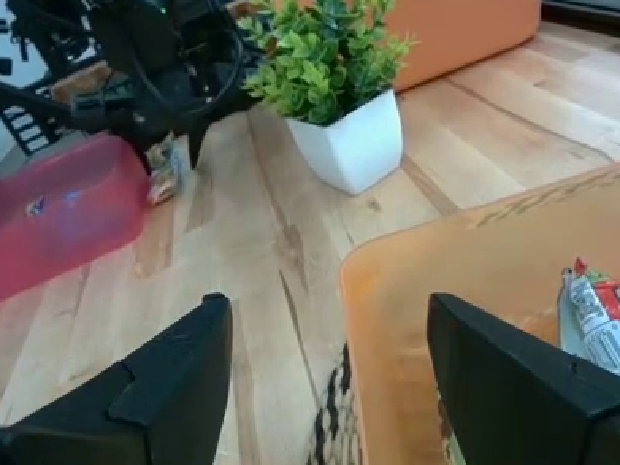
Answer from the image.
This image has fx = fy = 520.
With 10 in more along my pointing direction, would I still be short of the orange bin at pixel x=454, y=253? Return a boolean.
false
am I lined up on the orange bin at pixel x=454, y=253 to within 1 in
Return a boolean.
false
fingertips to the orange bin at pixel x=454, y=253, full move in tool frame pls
2.5 in right / 1.4 in down / 4.7 in forward
